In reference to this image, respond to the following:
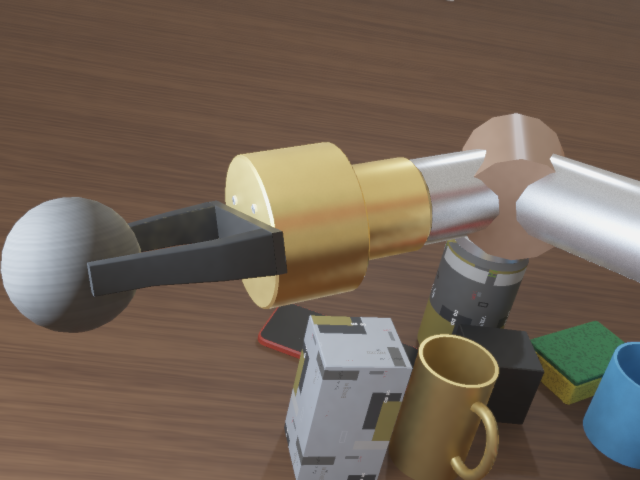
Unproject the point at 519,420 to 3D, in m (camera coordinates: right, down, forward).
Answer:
(0.193, 0.175, 0.842)

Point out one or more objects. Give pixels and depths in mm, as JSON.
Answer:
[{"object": "mug", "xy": [446, 411], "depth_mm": 713}, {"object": "ball", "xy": [61, 261], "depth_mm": 396}]

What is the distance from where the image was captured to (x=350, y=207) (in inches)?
17.24

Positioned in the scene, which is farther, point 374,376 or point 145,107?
point 145,107

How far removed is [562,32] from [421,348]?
1622 mm

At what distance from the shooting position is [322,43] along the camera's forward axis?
171.9 cm

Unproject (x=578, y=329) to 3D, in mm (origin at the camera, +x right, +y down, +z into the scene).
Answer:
(283, 98, 951)

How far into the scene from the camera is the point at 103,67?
1.403m

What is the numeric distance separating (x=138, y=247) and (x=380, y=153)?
3.030ft

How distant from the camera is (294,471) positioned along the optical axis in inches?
28.95

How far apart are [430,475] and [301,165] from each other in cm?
40.5

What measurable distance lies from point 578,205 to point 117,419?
46.0cm

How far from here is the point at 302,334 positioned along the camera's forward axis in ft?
2.914

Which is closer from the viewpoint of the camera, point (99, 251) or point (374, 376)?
point (99, 251)

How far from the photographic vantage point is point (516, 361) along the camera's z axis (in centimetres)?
81.6

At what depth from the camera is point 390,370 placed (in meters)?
0.679

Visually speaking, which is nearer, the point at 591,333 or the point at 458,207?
the point at 458,207

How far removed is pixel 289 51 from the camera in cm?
164.1
